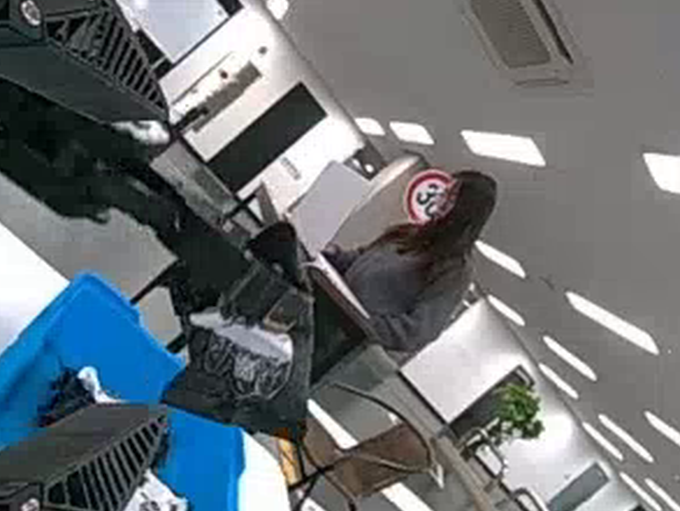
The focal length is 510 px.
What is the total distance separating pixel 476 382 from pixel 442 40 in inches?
198.27

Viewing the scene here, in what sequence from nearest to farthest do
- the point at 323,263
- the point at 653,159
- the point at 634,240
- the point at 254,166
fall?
the point at 323,263, the point at 653,159, the point at 634,240, the point at 254,166

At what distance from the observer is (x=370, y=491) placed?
6.443 feet

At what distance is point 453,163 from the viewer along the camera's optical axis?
5.451 meters

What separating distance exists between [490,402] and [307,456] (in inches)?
238.89

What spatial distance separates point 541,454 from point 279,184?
17.488 ft

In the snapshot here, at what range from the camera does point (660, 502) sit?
6.624 meters

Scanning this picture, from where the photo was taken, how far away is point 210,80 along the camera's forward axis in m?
6.444

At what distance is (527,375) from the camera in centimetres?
735.0

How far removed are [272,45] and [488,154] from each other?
137.59 inches

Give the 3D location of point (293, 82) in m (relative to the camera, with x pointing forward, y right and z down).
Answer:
(6.703, -0.617, -2.297)

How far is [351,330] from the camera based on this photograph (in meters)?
1.349

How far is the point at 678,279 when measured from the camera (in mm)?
3470

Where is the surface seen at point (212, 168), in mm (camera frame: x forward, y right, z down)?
(6757, -1702, -1161)

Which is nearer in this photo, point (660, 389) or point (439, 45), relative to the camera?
point (439, 45)

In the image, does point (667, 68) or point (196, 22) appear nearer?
point (667, 68)

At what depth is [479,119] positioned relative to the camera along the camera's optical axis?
14.115 ft

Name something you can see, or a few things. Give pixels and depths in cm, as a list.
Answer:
- bin (96, 319): 51.6 cm
